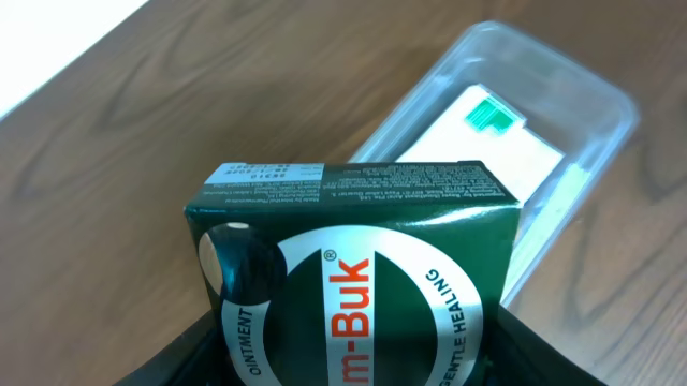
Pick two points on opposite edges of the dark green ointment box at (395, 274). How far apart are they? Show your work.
Physical size ≈ 5.9 cm
Edge pixels: (205, 276), (504, 273)
Size in the image = √((504 − 205)² + (276 − 273)²) = 299 px
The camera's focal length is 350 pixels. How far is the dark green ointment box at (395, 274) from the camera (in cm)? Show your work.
Distance = focal length × physical size / size in the image = 350 × 5.9 / 299 = 6.9 cm
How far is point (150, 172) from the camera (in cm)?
35.8
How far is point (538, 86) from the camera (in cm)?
33.2
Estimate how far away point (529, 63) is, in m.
0.328
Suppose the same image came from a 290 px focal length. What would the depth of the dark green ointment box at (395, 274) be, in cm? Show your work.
Distance = focal length × physical size / size in the image = 290 × 5.9 / 299 = 5.7 cm
